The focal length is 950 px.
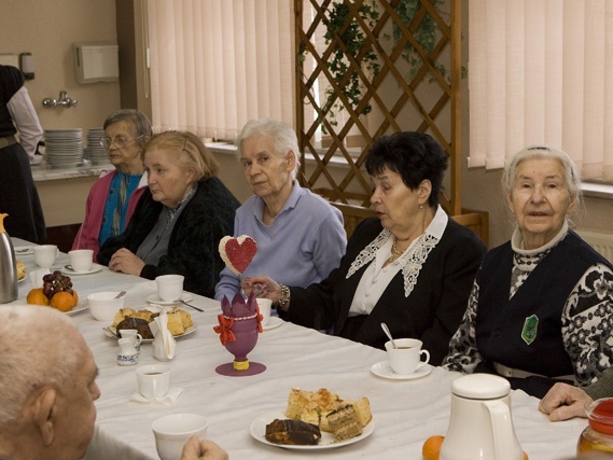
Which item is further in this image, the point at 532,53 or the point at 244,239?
the point at 532,53

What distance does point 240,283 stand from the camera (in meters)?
3.03

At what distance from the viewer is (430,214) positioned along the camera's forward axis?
2.75 metres

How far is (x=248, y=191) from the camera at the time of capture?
5.96 metres

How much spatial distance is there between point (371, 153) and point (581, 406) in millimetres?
1188

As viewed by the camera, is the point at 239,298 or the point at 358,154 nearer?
the point at 239,298

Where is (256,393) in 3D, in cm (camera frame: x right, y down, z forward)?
(-11, 35, 203)

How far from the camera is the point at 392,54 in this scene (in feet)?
15.0

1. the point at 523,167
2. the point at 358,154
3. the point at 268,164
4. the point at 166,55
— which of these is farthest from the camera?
the point at 166,55

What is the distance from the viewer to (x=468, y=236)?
2.67 m

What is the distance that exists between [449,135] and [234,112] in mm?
1841

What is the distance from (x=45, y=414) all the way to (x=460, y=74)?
326 cm

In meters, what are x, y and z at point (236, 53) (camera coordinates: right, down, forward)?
(-0.43, -1.09, 5.85)

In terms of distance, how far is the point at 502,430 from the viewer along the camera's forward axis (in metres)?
1.37

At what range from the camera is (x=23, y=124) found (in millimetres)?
4940

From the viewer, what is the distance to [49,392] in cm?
130

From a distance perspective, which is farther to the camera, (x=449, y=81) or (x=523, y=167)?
(x=449, y=81)

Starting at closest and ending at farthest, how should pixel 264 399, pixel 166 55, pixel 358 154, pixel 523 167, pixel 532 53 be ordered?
pixel 264 399, pixel 523 167, pixel 532 53, pixel 358 154, pixel 166 55

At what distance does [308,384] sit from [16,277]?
124cm

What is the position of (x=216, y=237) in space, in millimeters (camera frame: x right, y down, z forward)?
(-324, 27, 3391)

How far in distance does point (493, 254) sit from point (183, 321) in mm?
814

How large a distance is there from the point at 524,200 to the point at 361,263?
0.62 m

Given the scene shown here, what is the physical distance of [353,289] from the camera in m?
2.79
